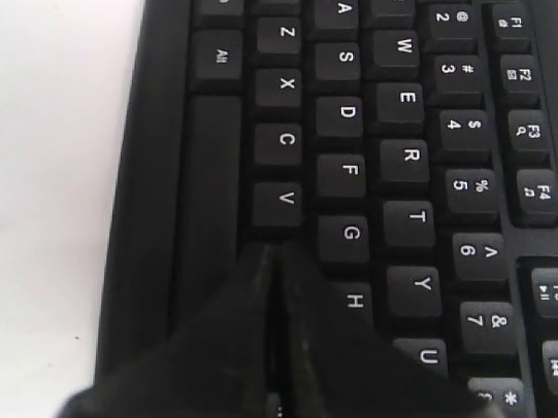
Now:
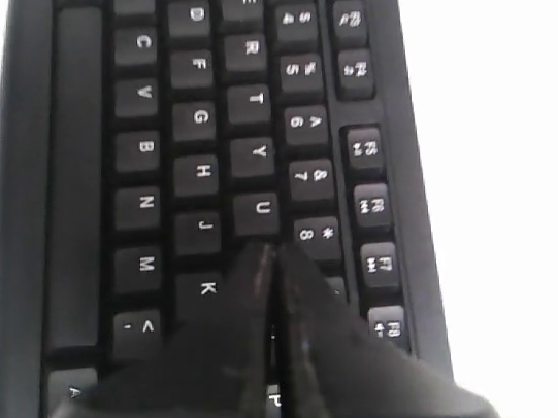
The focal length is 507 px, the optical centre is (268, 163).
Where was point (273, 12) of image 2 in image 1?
[439, 112]
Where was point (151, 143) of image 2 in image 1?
hidden
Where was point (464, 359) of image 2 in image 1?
out of view
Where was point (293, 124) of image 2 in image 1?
[464, 252]
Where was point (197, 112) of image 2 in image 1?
[348, 227]
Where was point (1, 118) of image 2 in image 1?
[119, 211]
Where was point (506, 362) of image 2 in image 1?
out of view
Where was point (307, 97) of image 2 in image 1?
[479, 218]
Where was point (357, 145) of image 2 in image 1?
[544, 288]
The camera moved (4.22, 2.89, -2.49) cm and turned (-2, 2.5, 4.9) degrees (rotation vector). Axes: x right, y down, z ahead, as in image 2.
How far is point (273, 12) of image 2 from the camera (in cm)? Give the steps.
In image 1: (439, 112)
Lens distortion: small
Corrected for the turn = (439, 112) rotated by (2, -2.5, -4.9) degrees = (410, 81)
Shift in x = 410 - 273 = 137 px
Pixels from centre = 410 - 268 = 142 px
Depth = (focal length * move right - pixels from centre * move ahead) / shift = (507 * 4.22 - 142 * (-2.49)) / 137 = (2139.54 - (-353.58)) / 137 = 2493.12 / 137 = 18.2 cm
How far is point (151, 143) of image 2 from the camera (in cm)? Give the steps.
In image 1: hidden, so can't triangulate
Depth by eye: about 17.0 cm
